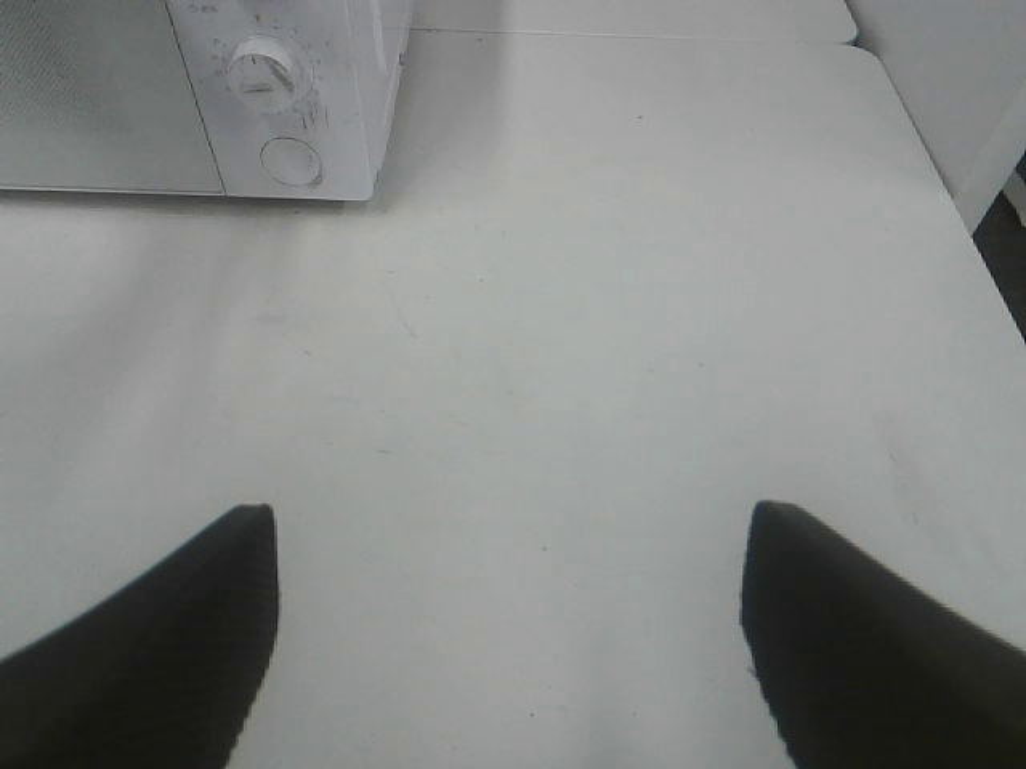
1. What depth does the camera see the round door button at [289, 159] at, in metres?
roughly 0.490 metres
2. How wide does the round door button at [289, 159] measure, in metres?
roughly 0.035 metres
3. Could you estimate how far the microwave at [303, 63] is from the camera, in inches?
roughly 17.3 inches
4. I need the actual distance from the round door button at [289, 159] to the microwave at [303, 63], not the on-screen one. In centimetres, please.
roughly 6.8 centimetres
